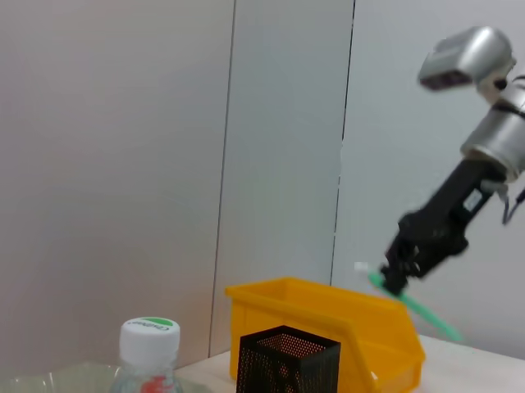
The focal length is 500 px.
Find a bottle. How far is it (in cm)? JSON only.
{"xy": [150, 340], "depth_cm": 26.5}
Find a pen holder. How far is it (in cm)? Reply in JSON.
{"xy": [283, 359], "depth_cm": 44.9}
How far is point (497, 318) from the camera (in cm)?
91.5
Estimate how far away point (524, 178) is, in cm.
90.2
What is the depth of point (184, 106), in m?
0.631
